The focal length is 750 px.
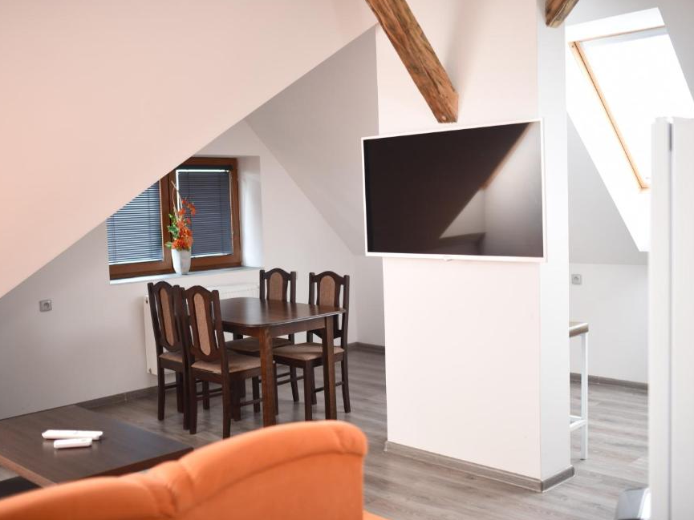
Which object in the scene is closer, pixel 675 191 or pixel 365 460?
pixel 675 191

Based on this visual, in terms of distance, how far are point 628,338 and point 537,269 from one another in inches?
97.5

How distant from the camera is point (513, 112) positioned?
3.84 metres

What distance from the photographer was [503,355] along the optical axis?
3.96m

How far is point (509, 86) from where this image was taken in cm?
383

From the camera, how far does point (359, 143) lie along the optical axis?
6.25m

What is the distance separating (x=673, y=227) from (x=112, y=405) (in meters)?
4.85

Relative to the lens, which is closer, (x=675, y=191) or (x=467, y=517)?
(x=675, y=191)

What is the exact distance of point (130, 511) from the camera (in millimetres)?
1725

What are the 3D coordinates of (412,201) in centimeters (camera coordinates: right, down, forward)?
(37, -33, 425)

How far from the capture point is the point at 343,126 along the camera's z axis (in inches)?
244

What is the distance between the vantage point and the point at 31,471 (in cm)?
299

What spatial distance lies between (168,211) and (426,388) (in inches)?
125

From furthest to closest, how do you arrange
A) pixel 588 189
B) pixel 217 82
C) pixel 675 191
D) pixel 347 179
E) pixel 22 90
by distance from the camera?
pixel 347 179 → pixel 588 189 → pixel 217 82 → pixel 22 90 → pixel 675 191

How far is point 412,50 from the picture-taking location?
3.85 m

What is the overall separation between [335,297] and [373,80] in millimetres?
1649

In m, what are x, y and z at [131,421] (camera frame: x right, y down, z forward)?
(-1.58, 1.18, 5.43)

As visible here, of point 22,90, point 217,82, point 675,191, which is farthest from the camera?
point 217,82

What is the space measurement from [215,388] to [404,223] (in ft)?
8.65

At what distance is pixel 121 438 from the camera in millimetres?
3364

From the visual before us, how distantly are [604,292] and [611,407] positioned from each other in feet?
3.35

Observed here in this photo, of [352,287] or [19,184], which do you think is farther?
[352,287]

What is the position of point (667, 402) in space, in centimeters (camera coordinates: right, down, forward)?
(92, 41, 215)
